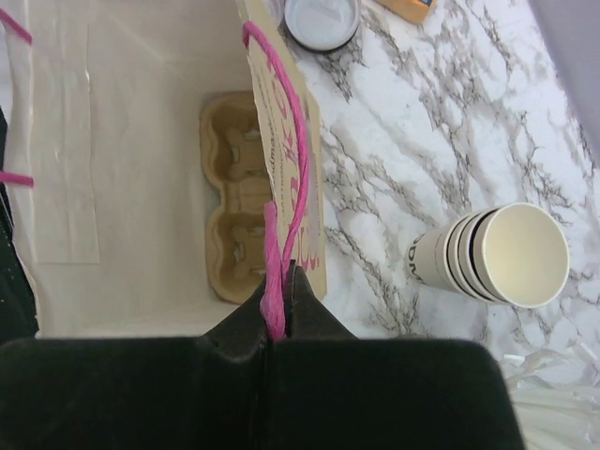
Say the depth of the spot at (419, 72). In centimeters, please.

49.4 cm

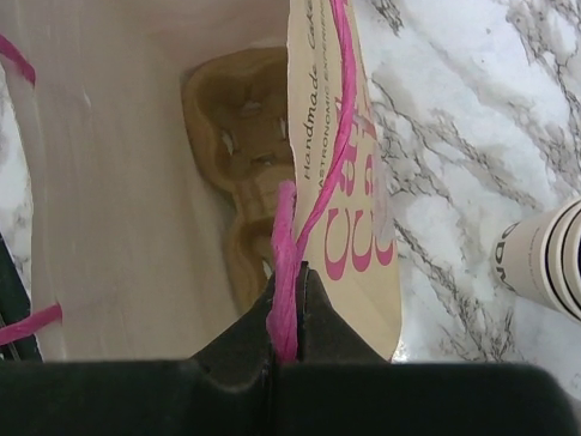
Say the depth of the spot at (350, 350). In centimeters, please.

8.4 cm

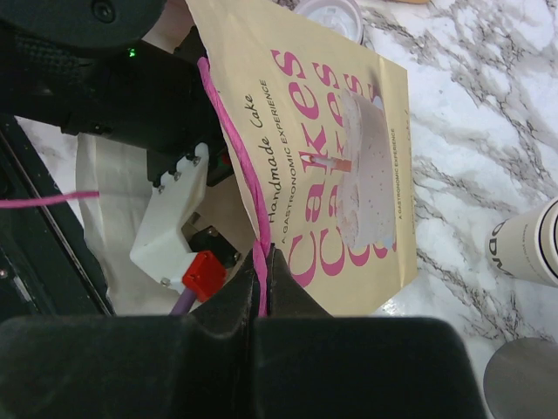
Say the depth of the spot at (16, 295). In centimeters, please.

41.7 cm

